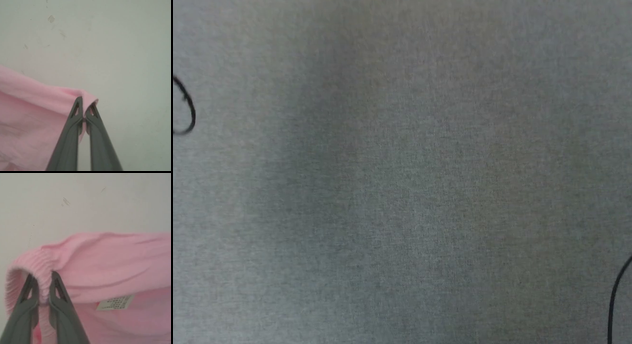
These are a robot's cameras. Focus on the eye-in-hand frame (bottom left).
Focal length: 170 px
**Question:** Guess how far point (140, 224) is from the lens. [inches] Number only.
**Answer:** 13.6

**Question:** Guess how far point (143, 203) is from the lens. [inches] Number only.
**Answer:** 12.9

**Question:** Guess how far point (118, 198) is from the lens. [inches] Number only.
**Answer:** 11.9

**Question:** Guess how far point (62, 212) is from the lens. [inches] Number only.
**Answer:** 10.5

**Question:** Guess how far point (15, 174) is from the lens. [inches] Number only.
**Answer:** 8.5

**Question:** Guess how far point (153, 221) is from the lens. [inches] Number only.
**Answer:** 13.9

